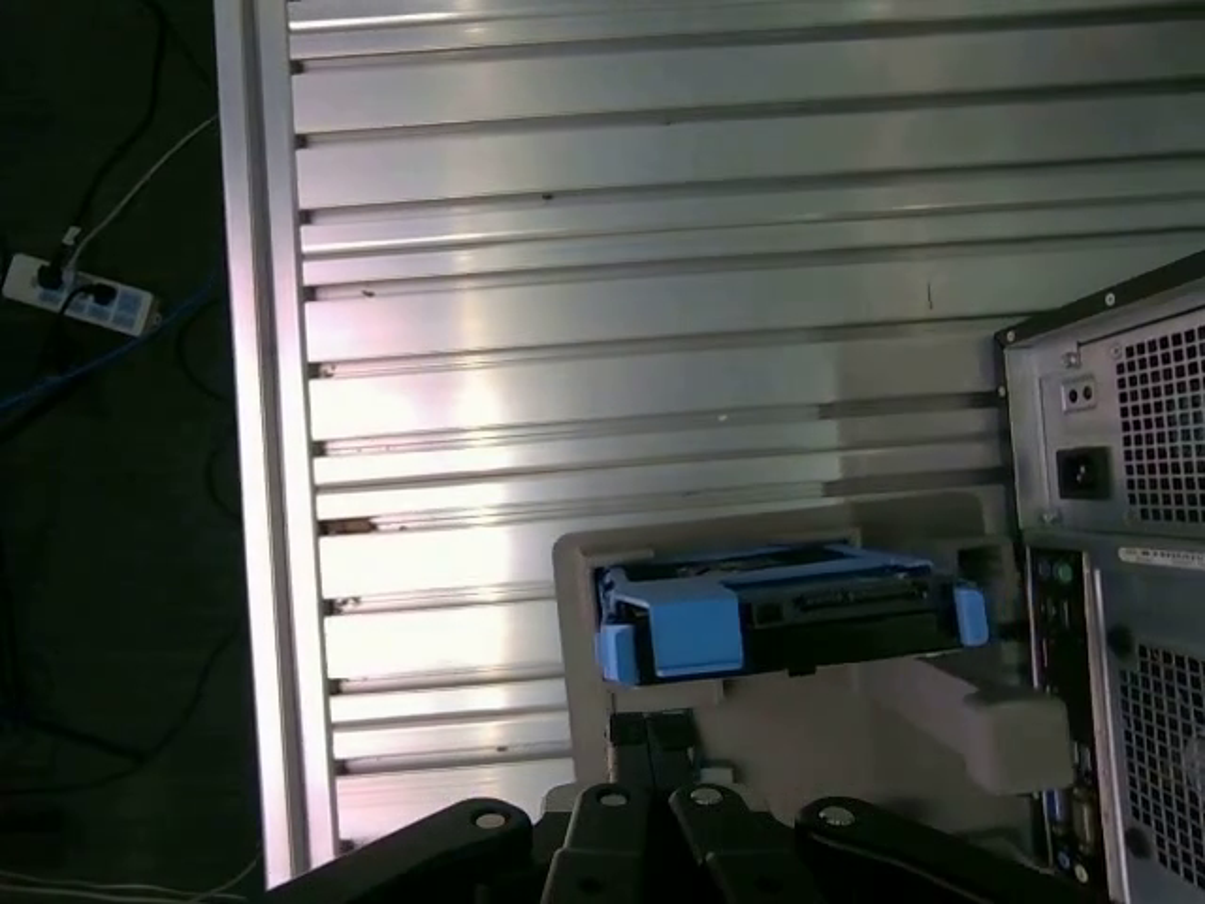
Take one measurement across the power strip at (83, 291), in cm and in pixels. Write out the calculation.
Real size ~ 7.6 cm
Edges: (75, 319), (89, 274)
Apparent size = sqrt((89 - 75)**2 + (319 - 274)**2) = 47 px
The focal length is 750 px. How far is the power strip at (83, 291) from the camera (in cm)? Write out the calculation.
Distance from the camera = focal length * real size / apparent size = 750 * 7.6 / 47 = 121.3 cm
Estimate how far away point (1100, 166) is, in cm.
39.3
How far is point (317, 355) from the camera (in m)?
0.381
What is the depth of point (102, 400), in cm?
118.9
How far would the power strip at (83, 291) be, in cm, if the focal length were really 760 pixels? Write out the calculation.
Distance from the camera = focal length * real size / apparent size = 760 * 7.6 / 47 = 122.9 cm
